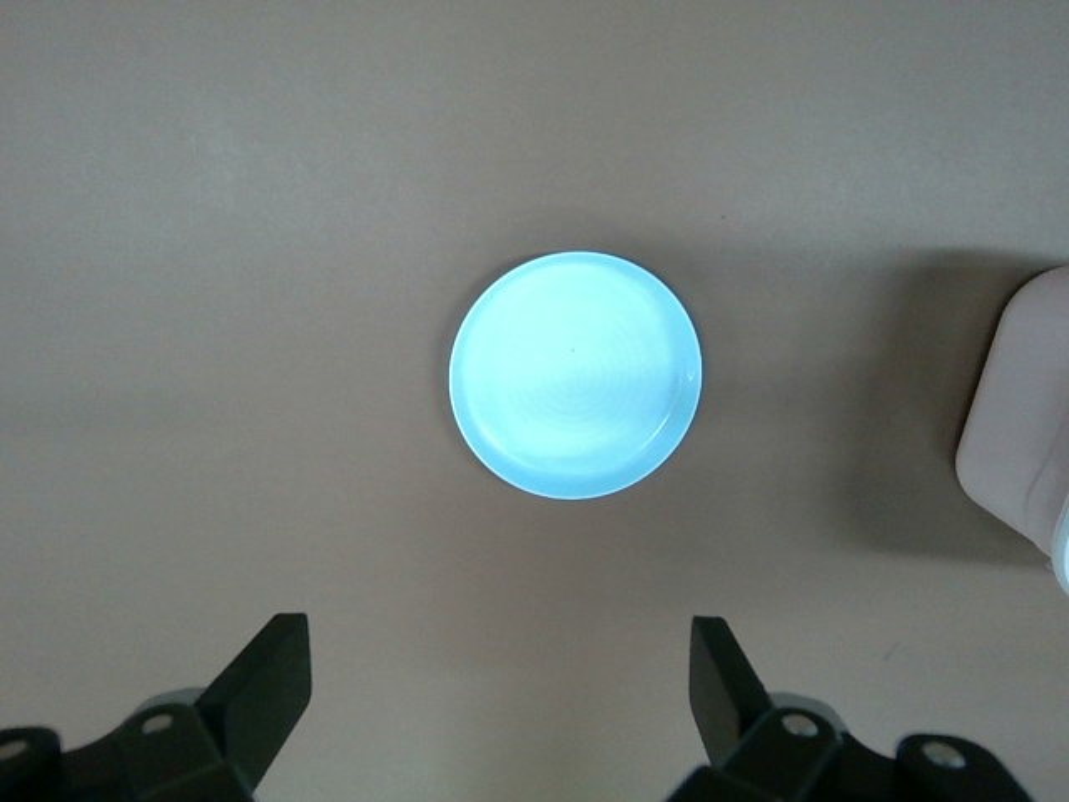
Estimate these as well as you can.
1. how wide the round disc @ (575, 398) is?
Approximately 18.7 centimetres.
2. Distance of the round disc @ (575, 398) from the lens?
The camera is 49.1 centimetres from the round disc @ (575, 398).
